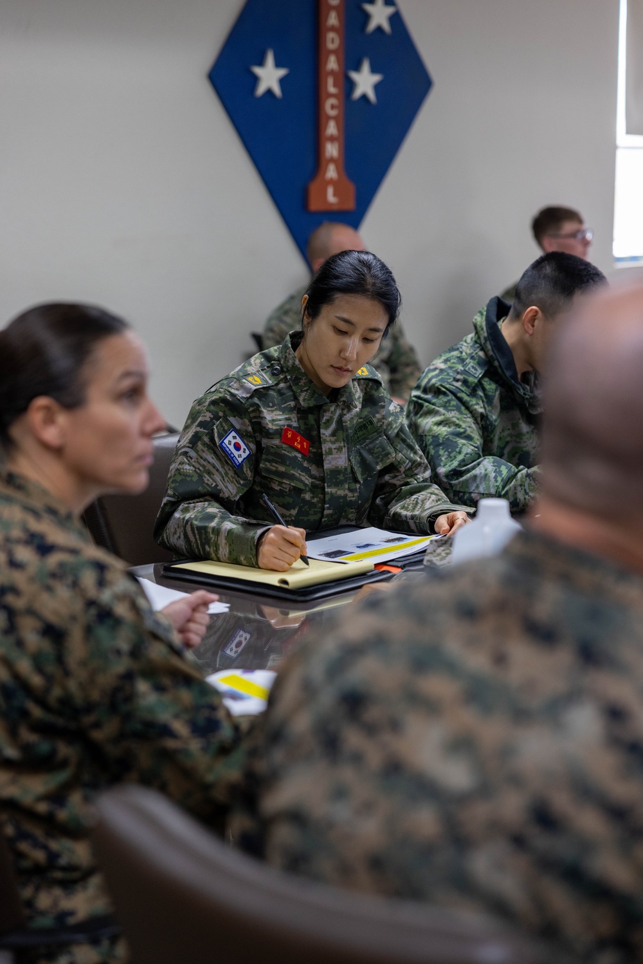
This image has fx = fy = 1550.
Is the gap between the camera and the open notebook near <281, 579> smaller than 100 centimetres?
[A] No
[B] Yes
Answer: A
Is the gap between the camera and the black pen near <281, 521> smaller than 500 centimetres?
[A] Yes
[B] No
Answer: A
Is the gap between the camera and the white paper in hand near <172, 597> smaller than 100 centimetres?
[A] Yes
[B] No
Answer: B
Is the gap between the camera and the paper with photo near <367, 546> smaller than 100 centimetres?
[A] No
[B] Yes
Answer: A
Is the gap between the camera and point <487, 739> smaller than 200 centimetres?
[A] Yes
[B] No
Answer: A
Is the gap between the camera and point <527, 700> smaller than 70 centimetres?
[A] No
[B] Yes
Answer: A
